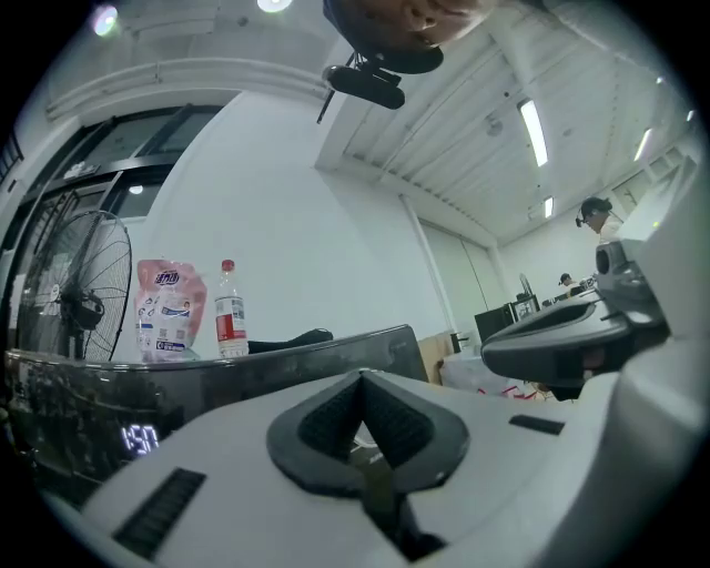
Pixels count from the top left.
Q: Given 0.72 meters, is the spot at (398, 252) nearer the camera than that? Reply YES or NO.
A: NO
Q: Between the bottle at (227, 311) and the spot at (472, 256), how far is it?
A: 3.46 meters
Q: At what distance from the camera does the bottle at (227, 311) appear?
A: 0.29 meters
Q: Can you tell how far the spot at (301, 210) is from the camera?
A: 1.06 meters
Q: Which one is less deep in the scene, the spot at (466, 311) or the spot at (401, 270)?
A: the spot at (401, 270)
